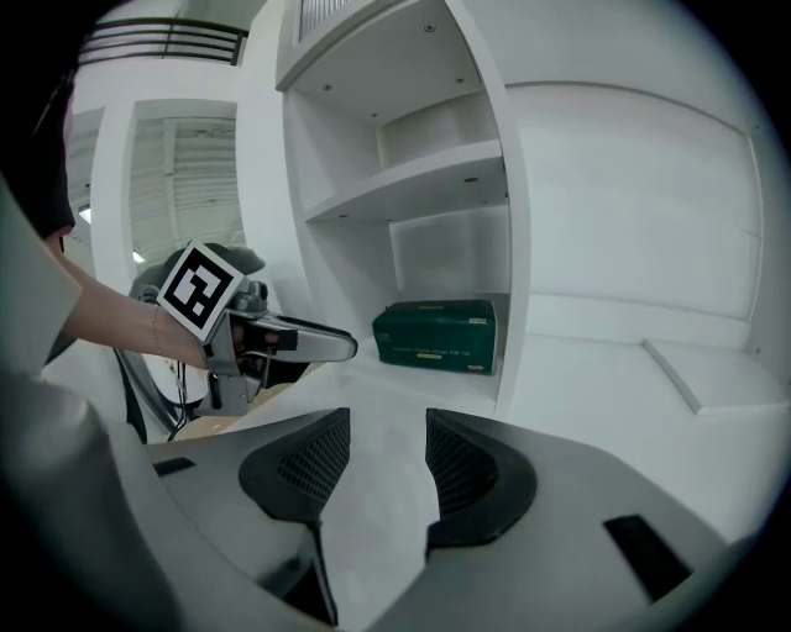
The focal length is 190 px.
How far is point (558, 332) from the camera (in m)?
0.30
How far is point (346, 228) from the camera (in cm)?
31.1
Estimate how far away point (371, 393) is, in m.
0.24
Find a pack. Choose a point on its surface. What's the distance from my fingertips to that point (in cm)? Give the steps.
Where the fingertips would meet: at (383, 402), depth ~ 10.7 cm
Pack: at (435, 333), depth ~ 22.6 cm
Ahead = object depth - fingertip depth = 22.6 - 10.7 = 11.9 cm
Right of the fingertips ~ 5.7 cm
Down from the fingertips ~ -3.0 cm
Straight-line distance = sqrt(ahead**2 + right**2 + down**2) = sqrt(11.9**2 + 5.7**2 + (-3.0)**2) = 13.5 cm
